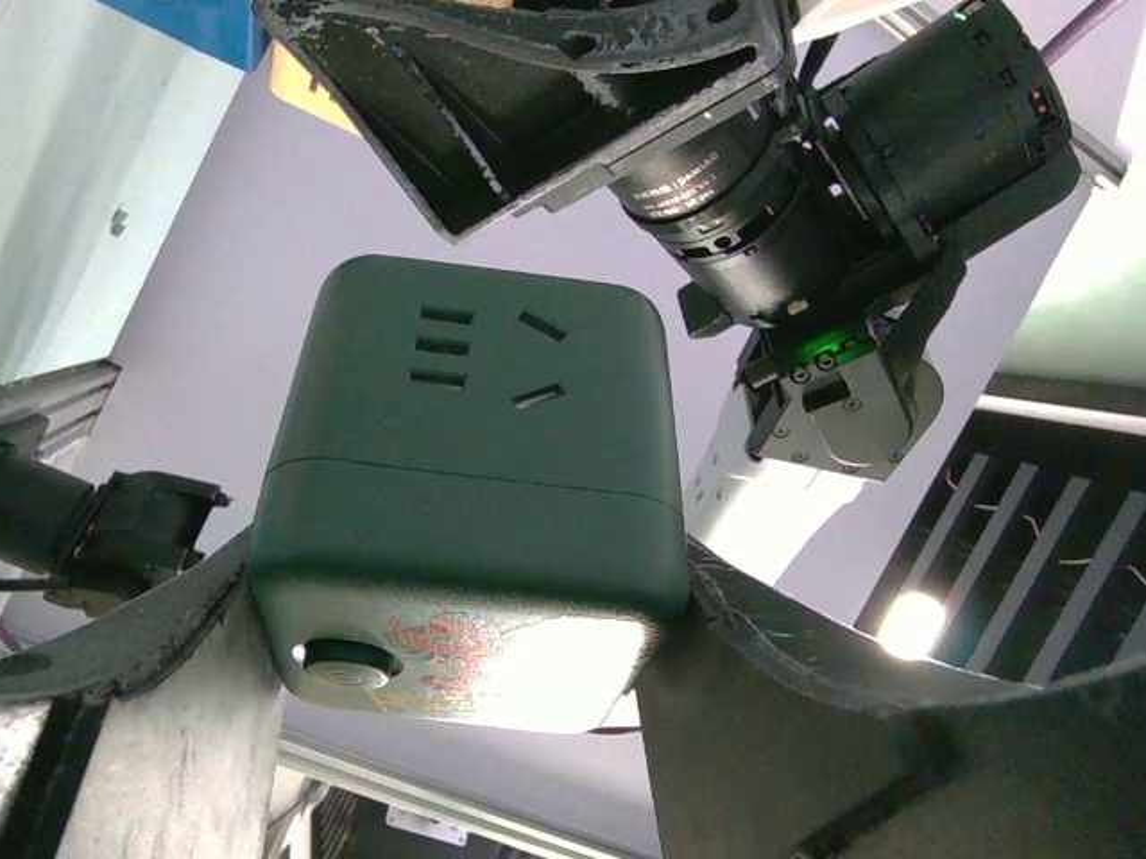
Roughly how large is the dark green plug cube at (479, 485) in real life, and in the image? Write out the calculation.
True size ≈ 7.2 cm
Endpoints: (450, 722), (506, 273)
Apparent size = √((506 − 450)² + (722 − 273)²) = 452 px
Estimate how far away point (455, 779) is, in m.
0.903
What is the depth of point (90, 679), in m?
0.069
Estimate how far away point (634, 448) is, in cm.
10.5
